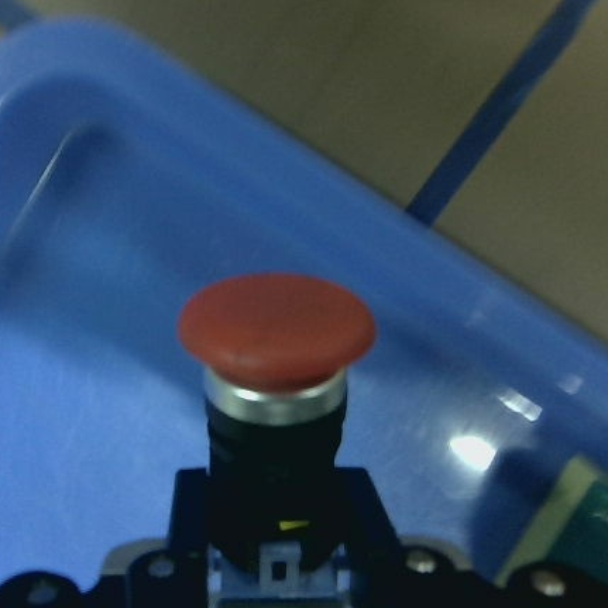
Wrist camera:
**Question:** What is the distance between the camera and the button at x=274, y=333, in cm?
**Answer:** Roughly 11.8 cm from the viewpoint.

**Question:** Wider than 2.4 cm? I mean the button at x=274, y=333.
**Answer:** Yes.

